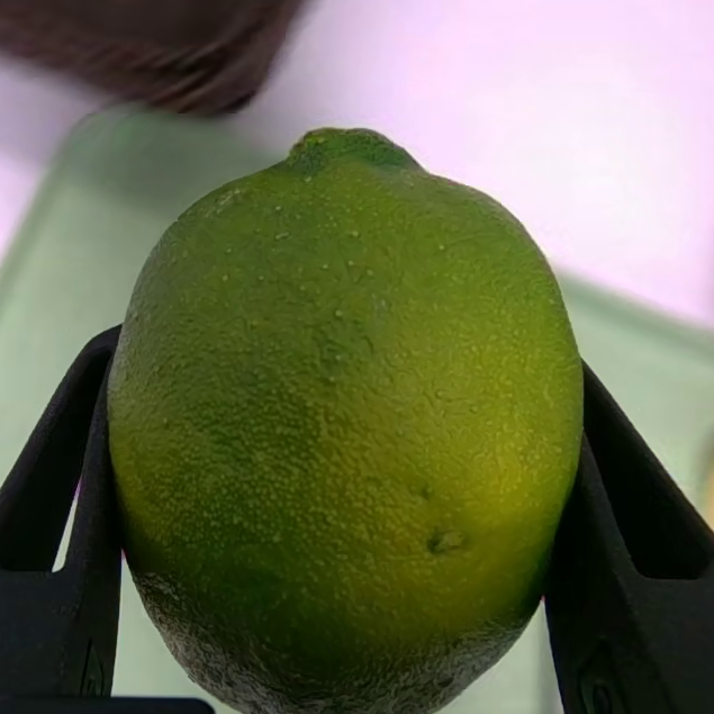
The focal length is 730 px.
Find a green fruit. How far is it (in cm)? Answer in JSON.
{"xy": [346, 398], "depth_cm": 7.5}
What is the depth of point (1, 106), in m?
0.324
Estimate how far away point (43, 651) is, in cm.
7.4
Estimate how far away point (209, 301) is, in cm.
8.5
